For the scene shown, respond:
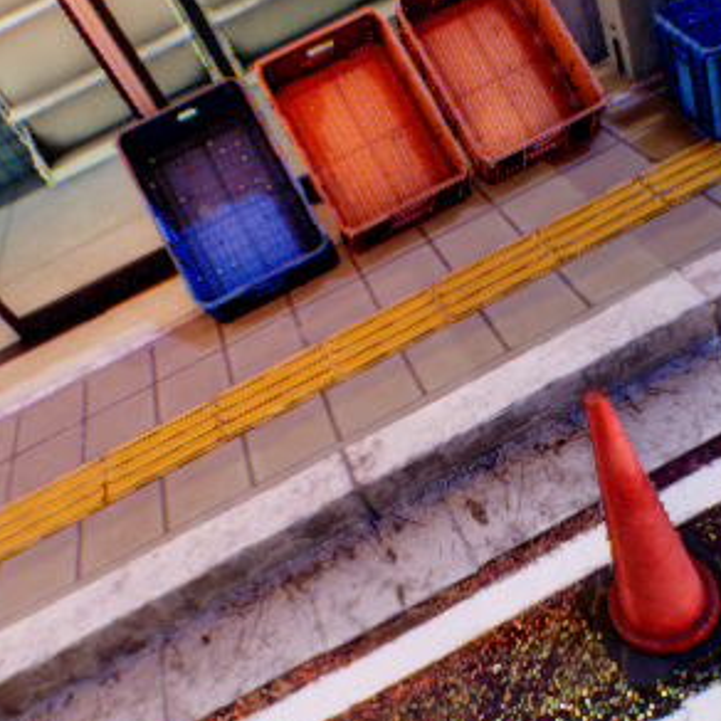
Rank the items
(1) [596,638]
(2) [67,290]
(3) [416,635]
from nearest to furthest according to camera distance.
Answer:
(1) [596,638] < (3) [416,635] < (2) [67,290]

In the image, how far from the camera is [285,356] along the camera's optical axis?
3.50 m

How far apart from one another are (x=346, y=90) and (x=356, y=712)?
2.94 meters

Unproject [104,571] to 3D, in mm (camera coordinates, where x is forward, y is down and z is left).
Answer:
(2942, 760, 868)

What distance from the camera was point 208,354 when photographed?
3789mm

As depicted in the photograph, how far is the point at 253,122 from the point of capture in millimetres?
4116

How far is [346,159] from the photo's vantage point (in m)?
3.98

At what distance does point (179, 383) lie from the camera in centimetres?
370

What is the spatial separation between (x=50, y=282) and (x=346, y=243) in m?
2.25

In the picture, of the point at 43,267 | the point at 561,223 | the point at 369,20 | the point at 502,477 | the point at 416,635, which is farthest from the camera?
the point at 43,267

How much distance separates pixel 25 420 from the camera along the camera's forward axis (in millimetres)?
4044

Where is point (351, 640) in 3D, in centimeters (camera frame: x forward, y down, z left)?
(247, 89, 2)

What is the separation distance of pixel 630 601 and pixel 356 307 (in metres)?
1.95

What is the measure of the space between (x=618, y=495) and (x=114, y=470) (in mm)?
2293

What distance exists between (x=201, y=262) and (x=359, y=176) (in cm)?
85

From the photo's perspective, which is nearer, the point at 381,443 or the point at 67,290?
the point at 381,443

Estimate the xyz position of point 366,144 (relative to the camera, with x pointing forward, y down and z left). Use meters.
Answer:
(3.98, -1.02, -0.07)

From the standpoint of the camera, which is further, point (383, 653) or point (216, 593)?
point (216, 593)

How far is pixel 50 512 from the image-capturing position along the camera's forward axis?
11.0ft

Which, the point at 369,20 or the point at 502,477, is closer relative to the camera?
the point at 502,477

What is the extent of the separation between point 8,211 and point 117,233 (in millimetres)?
1706

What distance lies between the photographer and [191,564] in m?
2.77

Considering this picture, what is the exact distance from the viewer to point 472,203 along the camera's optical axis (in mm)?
3804
